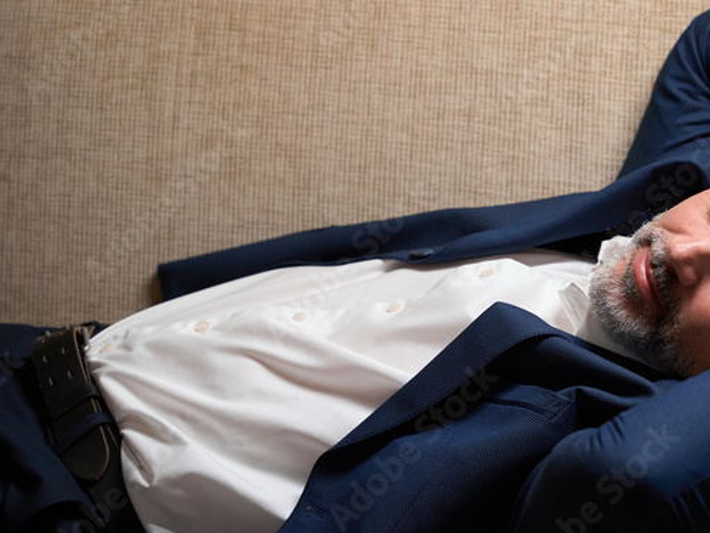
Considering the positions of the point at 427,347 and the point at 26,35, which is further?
the point at 26,35

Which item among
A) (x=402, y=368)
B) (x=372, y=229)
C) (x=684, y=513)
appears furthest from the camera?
(x=372, y=229)

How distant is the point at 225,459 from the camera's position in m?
1.28

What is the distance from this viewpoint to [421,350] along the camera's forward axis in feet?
4.22

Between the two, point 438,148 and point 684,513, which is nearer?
point 684,513

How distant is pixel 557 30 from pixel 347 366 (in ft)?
1.92

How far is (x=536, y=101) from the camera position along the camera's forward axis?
153cm

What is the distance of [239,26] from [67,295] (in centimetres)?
46

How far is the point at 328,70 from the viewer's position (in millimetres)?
1594

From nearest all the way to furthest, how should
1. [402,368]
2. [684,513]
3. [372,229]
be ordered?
[684,513] → [402,368] → [372,229]

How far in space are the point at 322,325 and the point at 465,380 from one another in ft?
0.88

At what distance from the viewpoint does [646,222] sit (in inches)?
52.9

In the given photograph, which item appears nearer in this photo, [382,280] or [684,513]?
[684,513]

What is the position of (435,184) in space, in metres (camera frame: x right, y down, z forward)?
(0.11, -0.11, 1.55)

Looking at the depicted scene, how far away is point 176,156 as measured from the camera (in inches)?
64.1

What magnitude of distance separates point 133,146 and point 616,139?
0.68m

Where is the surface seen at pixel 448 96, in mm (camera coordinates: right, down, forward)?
(131, -237, 1555)

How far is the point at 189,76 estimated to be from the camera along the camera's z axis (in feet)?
5.36

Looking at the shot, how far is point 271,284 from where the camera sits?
150 cm

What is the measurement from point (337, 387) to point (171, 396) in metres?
0.20

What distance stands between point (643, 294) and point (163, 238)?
0.73 meters

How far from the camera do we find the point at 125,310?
1651mm

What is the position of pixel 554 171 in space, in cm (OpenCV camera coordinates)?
(27, -13, 151)
